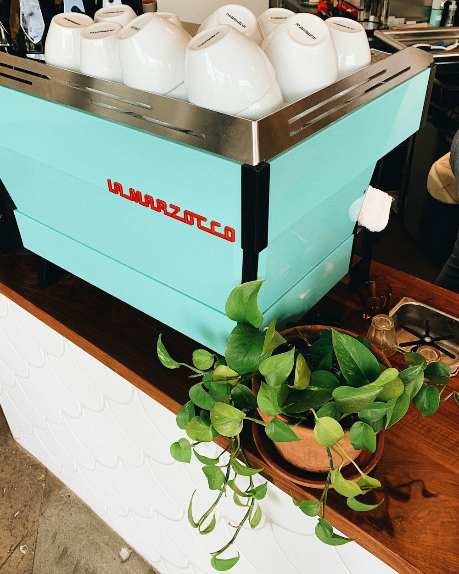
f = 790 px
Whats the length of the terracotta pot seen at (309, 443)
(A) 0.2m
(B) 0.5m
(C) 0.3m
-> A
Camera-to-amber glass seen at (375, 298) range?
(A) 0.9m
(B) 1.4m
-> B
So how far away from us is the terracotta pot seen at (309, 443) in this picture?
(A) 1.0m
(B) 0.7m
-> A
